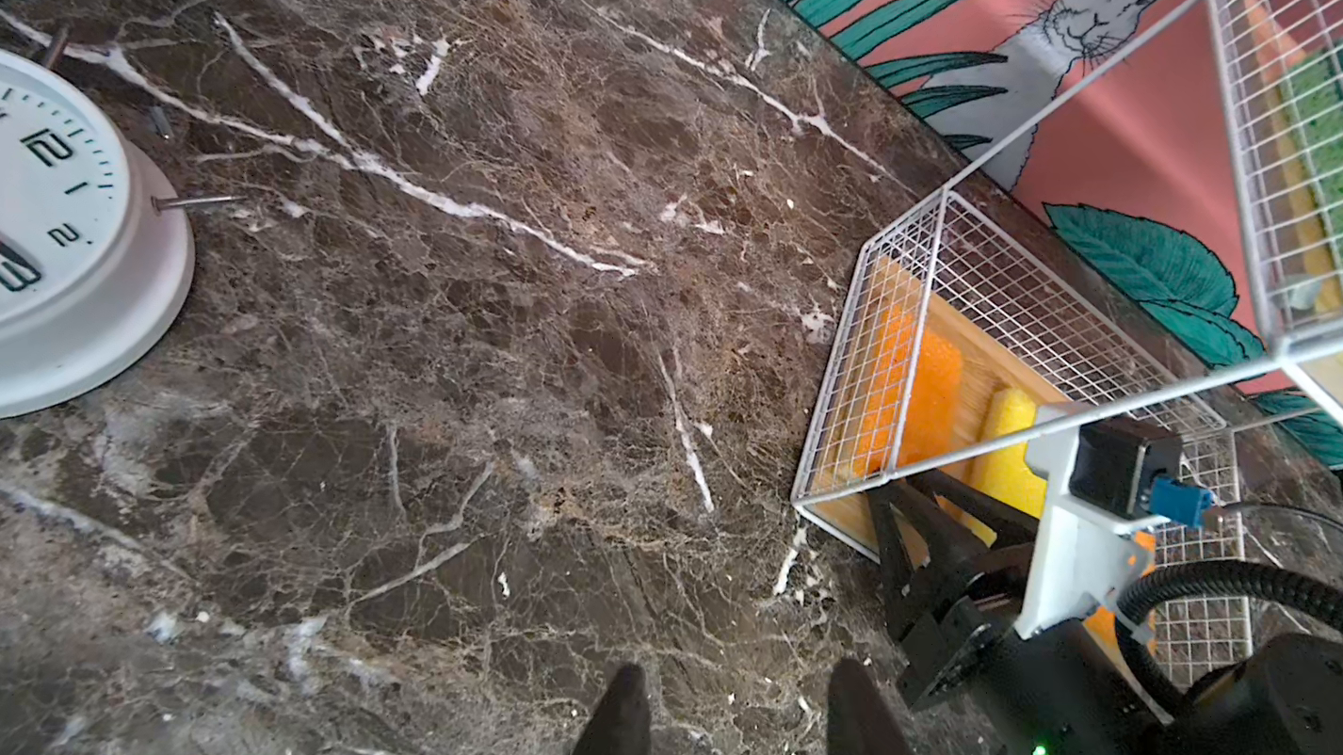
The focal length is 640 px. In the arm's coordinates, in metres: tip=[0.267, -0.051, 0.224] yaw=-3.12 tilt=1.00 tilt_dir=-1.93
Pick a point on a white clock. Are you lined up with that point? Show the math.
White clock: at (20, 263)
Going straight down, the gripper lands at: (464, 670)
Error right in the picture ~ -0.160 m
Error up in the picture ~ 0.112 m
Picture right, in the arm's axes = (cos(yaw), sin(yaw)) = (cos(-3.12), sin(-3.12)) = (-1.000, -0.022)
Picture up, in the arm's axes = (-sin(yaw), cos(yaw)) = (0.022, -1.000)
Move = error right * picture right + error up * picture up = -0.160 * (-1.000, -0.022) + 0.112 * (0.022, -1.000) = (0.162, -0.108) m
Target = tip + move = (0.267, -0.051) + (0.162, -0.108) = (0.429, -0.159) m
Length of the move = sqrt(0.162**2 + (-0.108)**2) = 0.195 m
Lined up (within 0.02 m)? 0.195 >= 0.02, so no
